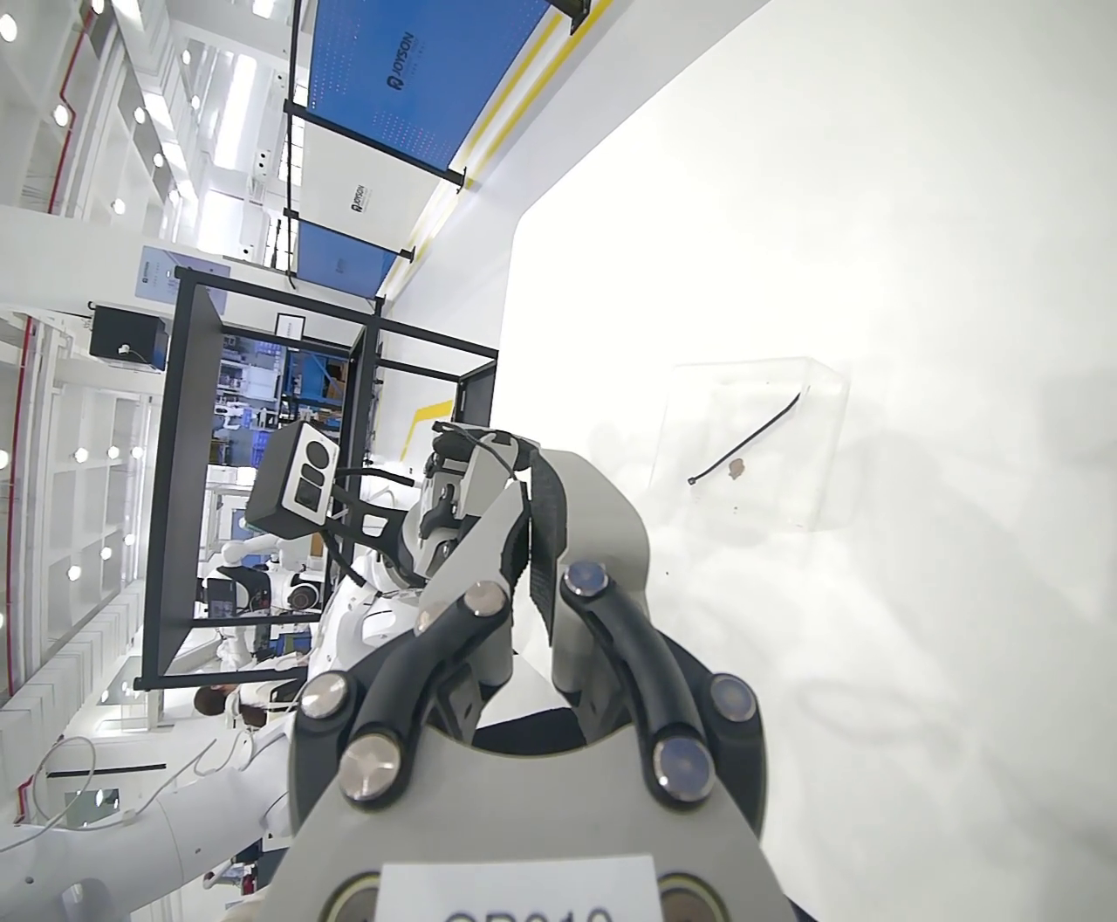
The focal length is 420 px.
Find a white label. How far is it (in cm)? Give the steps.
Location: (595, 888)
Edge pixels: (380, 888), (657, 888)
Size in the image = 657 - 380 = 277 px
Physical size ≈ 3.3 cm
Distance = focal length * physical size / size in the image = 420 * 3.3 / 277 = 5.0 cm
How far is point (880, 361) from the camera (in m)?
0.215
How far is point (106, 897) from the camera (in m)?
0.361
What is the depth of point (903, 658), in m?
0.198
